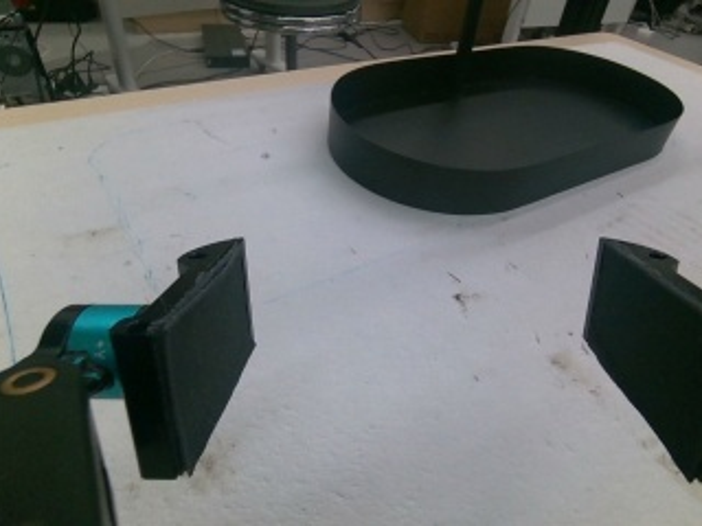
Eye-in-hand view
At what distance from the camera does the tray at pixel (x=505, y=136) appear?
[A] 35 cm [B] 65 cm
[A] 35 cm

How far is the tray at pixel (x=505, y=136) from pixel (x=148, y=349)?
[A] 91 cm [B] 33 cm [C] 55 cm
[B] 33 cm

whether pixel (x=108, y=143) is farther from the viewer than pixel (x=251, y=485)
[A] Yes [B] No
[A] Yes

Depth of pixel (x=646, y=397) from the viewer?
[A] 37 cm [B] 18 cm [C] 9 cm [D] 4 cm
[C] 9 cm

Which is nearer in depth, pixel (x=49, y=25) or pixel (x=148, y=349)?
[A] pixel (x=148, y=349) [B] pixel (x=49, y=25)
[A] pixel (x=148, y=349)

How far back from the lens is pixel (x=558, y=336)?
[A] 21 cm [B] 10 cm [C] 43 cm
[A] 21 cm

